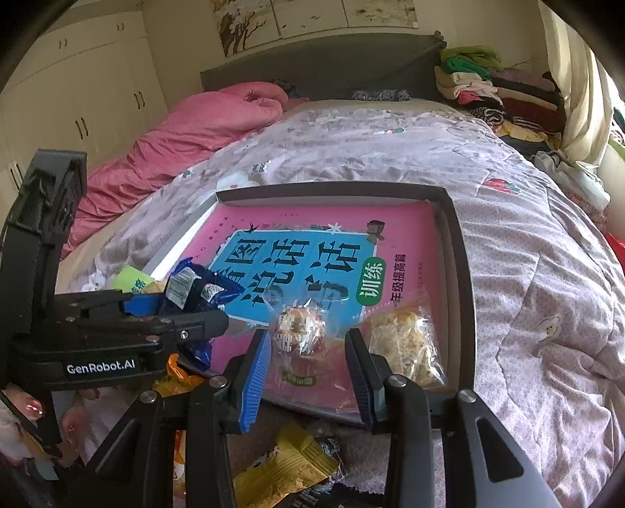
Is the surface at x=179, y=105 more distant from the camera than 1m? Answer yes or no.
no
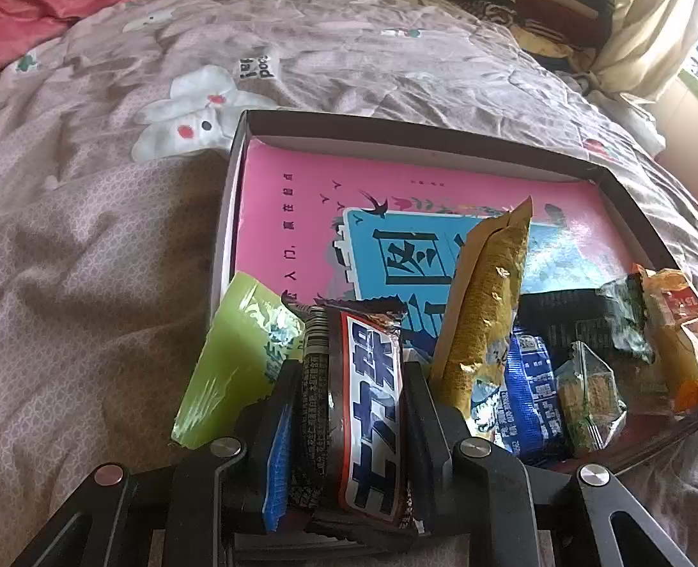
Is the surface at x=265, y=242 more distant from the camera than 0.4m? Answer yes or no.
no
